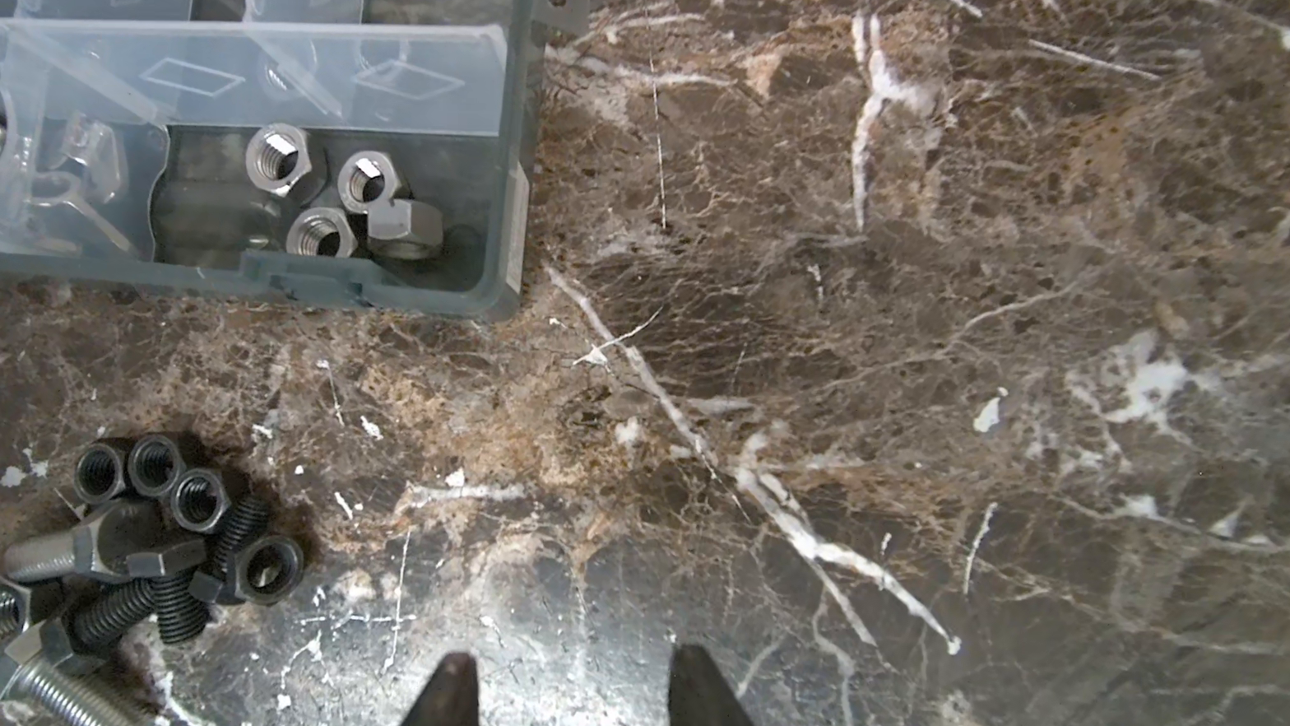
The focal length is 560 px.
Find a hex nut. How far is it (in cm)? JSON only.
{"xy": [403, 221], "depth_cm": 17.6}
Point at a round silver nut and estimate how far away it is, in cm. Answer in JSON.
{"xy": [370, 180], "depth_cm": 20.5}
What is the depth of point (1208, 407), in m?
0.168
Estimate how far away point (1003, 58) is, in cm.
18.4
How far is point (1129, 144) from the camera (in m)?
0.177
